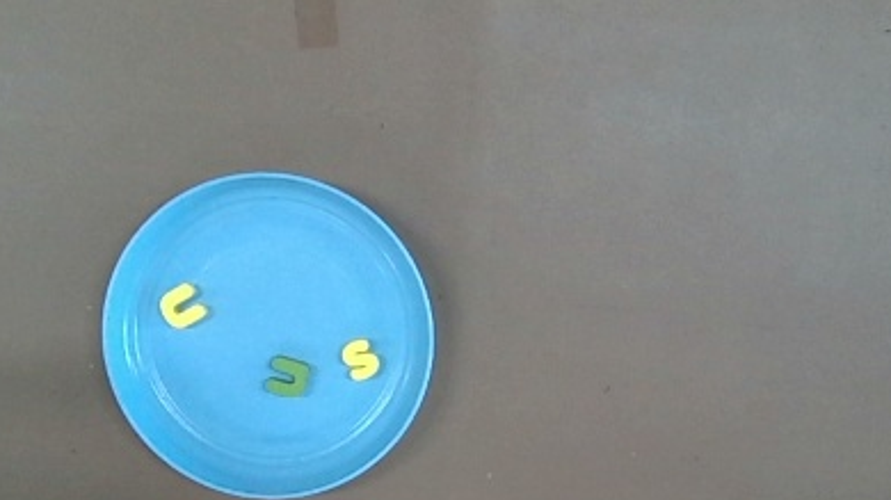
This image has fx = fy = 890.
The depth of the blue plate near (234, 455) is 55.8 cm.
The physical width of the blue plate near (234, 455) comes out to 19.9 cm.
